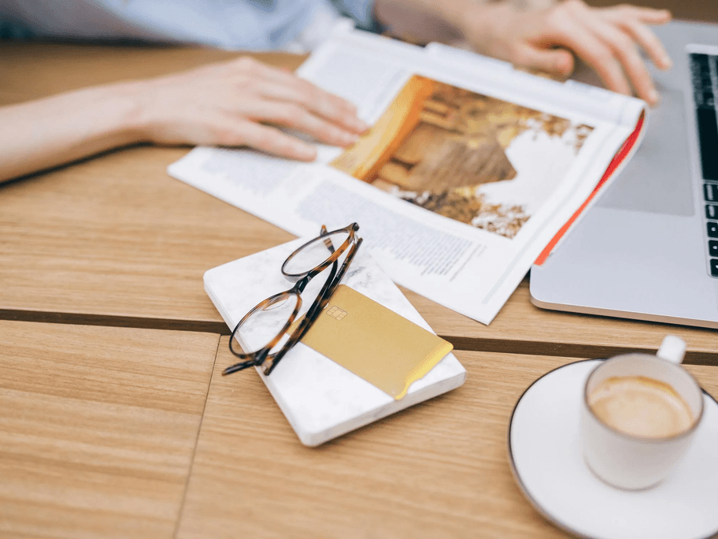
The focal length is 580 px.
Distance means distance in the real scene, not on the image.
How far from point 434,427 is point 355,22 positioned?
0.88 meters

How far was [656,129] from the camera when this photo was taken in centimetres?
72

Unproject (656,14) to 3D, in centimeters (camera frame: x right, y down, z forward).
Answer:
(41, -35, 81)

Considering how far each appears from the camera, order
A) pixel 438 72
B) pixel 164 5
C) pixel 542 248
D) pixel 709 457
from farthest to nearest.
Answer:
pixel 164 5 > pixel 438 72 > pixel 542 248 > pixel 709 457

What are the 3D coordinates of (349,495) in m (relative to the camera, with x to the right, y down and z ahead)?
(-0.01, 0.16, 0.41)

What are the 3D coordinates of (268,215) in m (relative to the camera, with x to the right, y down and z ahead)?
(-0.10, -0.06, 0.64)

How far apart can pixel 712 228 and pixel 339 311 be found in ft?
1.27

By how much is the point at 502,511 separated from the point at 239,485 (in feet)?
0.61

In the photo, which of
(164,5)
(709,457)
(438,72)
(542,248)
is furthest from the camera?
(164,5)

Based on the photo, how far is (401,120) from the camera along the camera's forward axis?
2.41 ft

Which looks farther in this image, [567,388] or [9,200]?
[9,200]

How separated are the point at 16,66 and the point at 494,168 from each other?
0.73 m

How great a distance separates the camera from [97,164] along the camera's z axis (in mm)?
714

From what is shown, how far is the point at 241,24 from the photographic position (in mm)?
1026

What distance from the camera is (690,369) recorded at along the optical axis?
490mm

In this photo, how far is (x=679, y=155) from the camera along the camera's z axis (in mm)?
679

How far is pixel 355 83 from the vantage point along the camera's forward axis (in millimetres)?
812

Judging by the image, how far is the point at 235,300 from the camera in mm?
512

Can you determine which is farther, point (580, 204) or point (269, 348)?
point (580, 204)

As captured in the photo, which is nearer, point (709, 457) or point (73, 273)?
point (709, 457)

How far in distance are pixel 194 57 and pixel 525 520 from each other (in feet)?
2.62

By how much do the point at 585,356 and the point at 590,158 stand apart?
10.3 inches

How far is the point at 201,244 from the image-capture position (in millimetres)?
611
